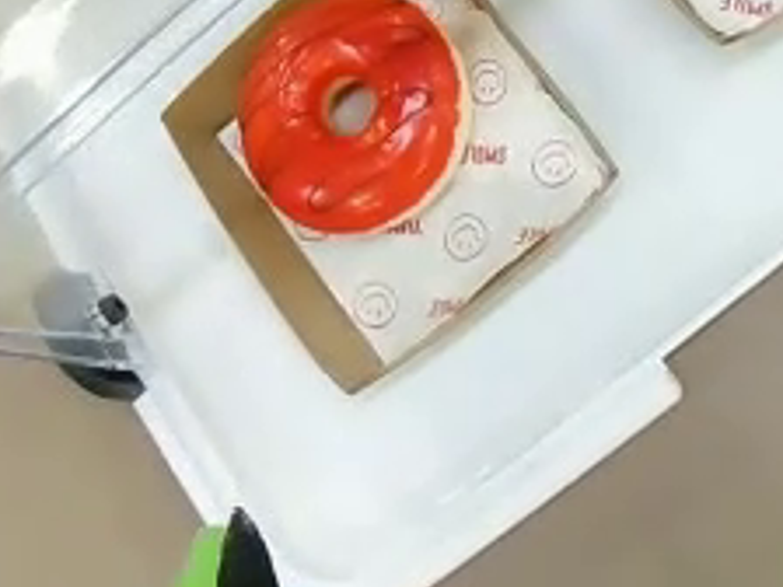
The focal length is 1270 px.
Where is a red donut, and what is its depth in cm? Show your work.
Position in the image: (330, 172)
Opposite edges: (239, 111), (463, 111)
Apparent size = 463 − 239 = 224 px
Physical size ≈ 8.5 cm
Depth = focal length × physical size ÷ apparent size = 1270 × 8.5 ÷ 224 = 48.2 cm
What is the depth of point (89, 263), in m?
0.48
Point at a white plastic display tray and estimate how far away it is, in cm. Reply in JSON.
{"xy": [742, 145], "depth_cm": 44.7}
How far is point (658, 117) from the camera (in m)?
0.46
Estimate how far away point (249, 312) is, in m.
0.47
